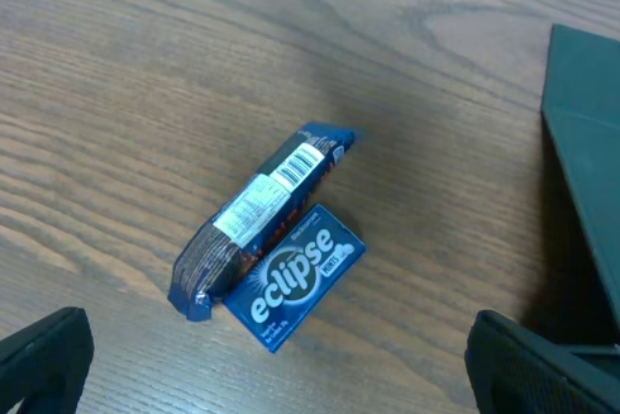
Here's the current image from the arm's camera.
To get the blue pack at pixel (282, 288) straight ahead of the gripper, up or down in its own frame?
Down.
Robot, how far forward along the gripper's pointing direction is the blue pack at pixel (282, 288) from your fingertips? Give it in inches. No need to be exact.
Approx. 4 inches.
